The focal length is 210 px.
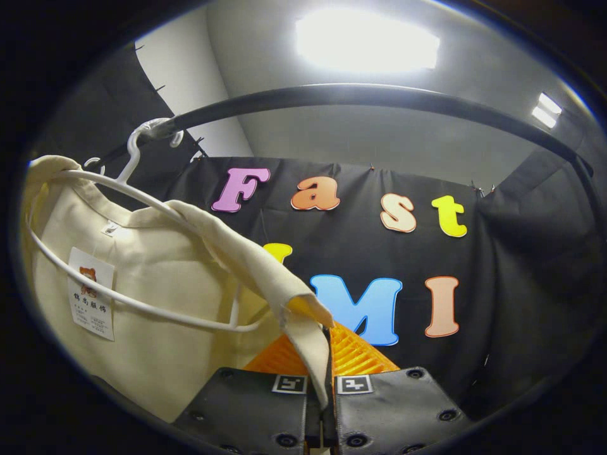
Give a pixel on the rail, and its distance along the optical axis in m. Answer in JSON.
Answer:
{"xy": [370, 101], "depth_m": 0.099}

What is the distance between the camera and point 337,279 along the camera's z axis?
0.69 meters

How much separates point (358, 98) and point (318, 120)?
2137mm

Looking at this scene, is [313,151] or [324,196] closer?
[324,196]

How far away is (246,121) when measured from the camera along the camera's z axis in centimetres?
205.7

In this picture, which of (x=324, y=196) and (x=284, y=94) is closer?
(x=284, y=94)

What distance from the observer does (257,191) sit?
976 mm

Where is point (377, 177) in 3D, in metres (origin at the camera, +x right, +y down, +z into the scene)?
(0.377, -0.293, 0.960)

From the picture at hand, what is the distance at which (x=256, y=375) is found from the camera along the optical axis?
62mm

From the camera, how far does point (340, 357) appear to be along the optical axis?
8.2 cm

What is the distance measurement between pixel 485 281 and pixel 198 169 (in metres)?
1.64

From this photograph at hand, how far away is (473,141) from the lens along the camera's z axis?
4.445 ft

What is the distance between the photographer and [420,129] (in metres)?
1.56

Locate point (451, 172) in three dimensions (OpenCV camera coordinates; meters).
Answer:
(1.770, -0.779, 1.893)

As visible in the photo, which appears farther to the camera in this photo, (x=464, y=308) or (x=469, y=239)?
(x=469, y=239)

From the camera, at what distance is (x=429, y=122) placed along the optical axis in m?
1.43

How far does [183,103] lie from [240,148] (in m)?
1.10

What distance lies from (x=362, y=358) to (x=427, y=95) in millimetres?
177
